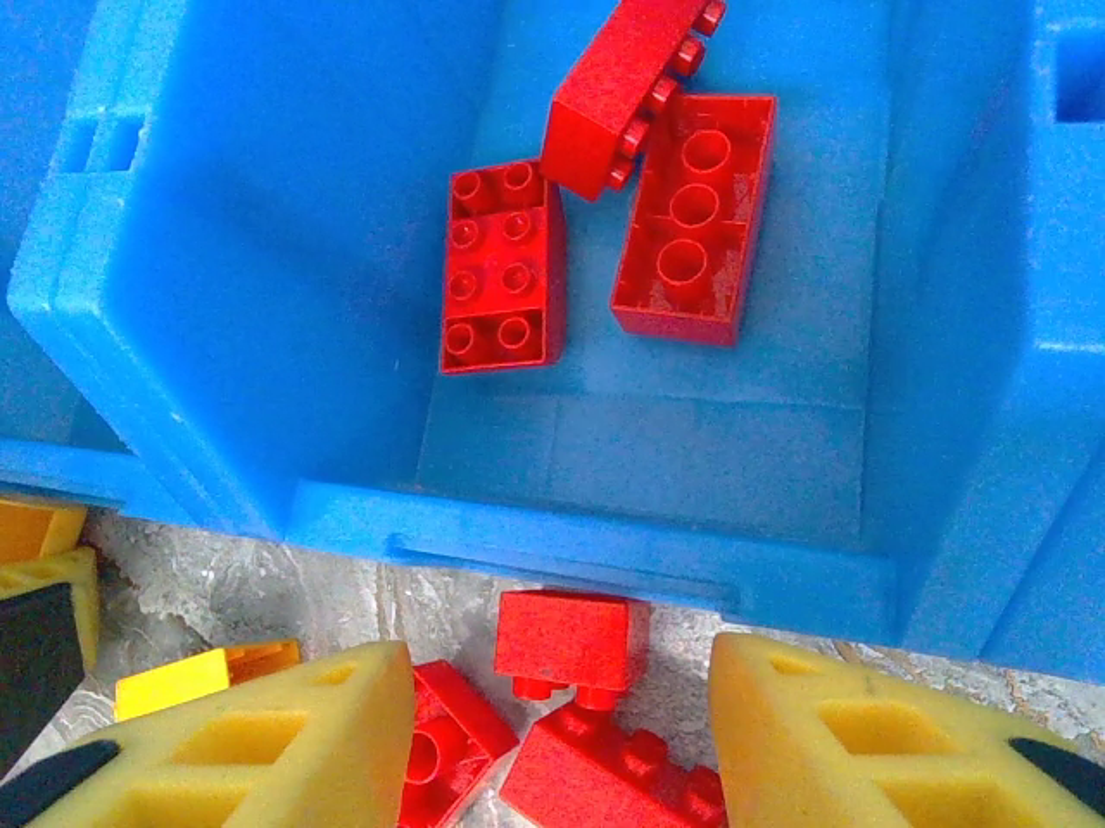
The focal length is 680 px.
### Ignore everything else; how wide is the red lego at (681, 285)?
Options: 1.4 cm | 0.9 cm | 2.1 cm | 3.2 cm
3.2 cm

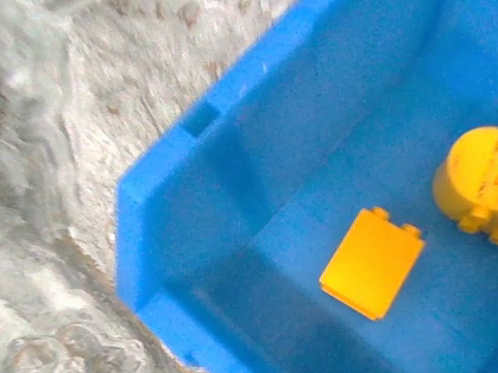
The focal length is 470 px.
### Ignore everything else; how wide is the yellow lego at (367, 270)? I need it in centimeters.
3.1 cm.

